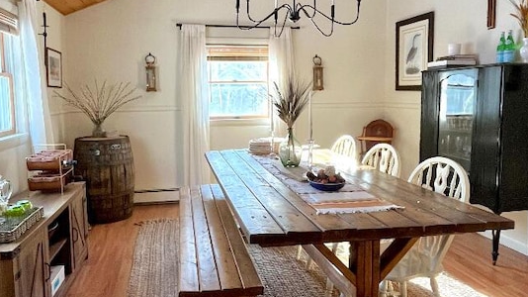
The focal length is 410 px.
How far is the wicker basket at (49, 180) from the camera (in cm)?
284.0
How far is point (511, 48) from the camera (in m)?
3.090
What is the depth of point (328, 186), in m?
2.042
